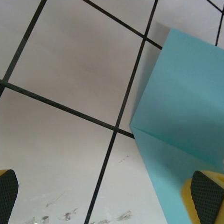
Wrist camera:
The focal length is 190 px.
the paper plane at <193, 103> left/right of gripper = right
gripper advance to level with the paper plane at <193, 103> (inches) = 5
